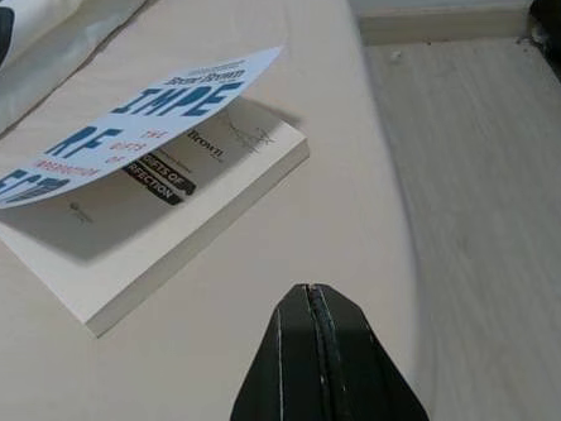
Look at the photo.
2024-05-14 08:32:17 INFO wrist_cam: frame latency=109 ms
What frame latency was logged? 109 ms
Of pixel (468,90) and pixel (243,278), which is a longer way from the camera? Looks like pixel (468,90).
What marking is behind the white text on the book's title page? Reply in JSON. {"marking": "black bars"}
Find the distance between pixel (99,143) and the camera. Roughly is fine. The camera is 351 millimeters from pixel (99,143).
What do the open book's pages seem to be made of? Paper
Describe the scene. A book with its light blue cover lifted open lies on a pale beige surface. A dark gripper tip points in from the bottom, and a greyish wood-look floor is visible on the right.
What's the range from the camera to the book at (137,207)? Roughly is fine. Approximately 344 millimeters.
